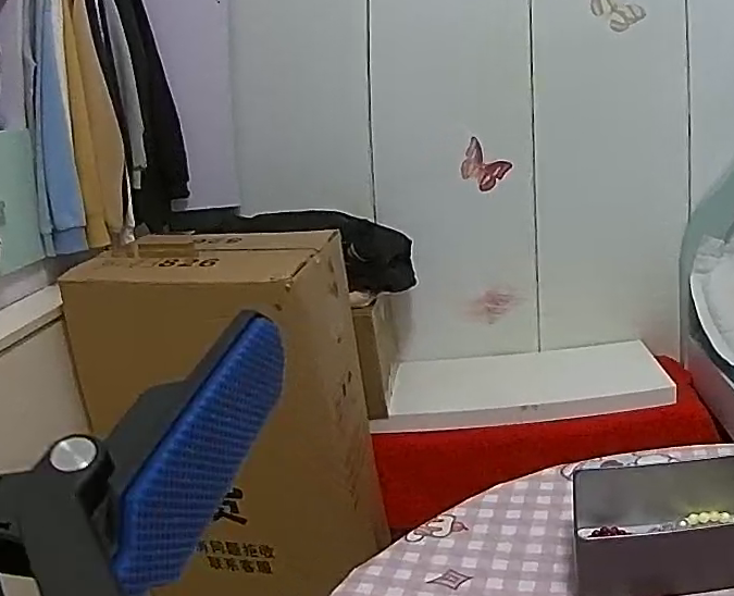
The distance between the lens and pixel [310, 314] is one hundred one centimetres.
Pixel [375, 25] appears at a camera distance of one hundred fifty-one centimetres.
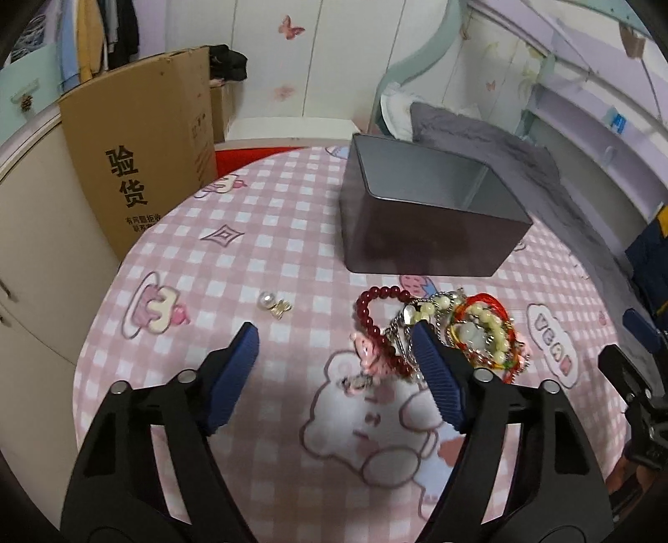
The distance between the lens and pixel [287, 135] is one hundred three centimetres.
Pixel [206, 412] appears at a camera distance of six centimetres.
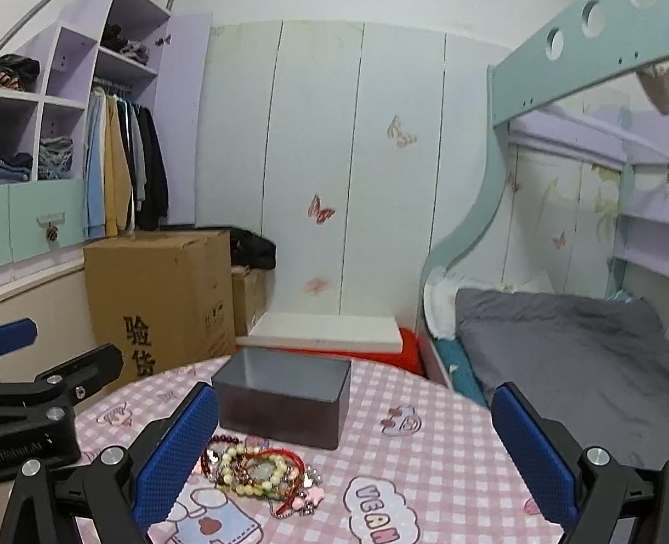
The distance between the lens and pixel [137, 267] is eighty-eight centimetres.
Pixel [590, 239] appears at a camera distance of one hundred forty-two centimetres.
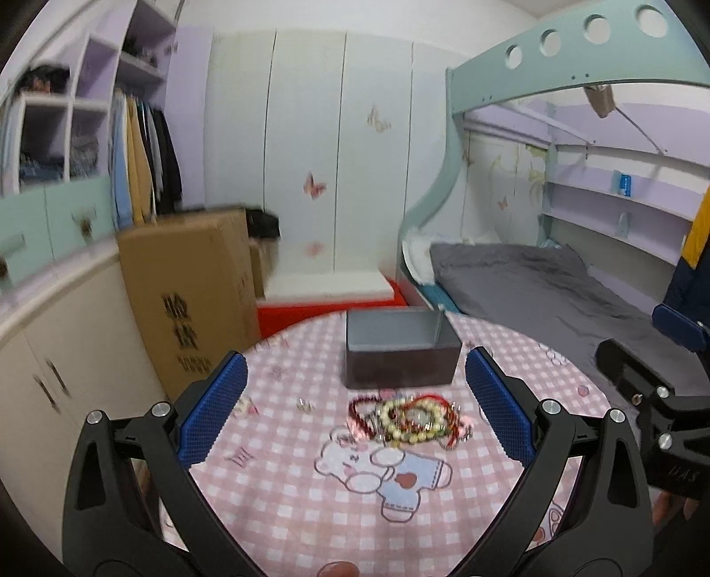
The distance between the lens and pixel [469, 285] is one hundred twelve centimetres.
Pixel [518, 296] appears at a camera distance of one hundred one centimetres.
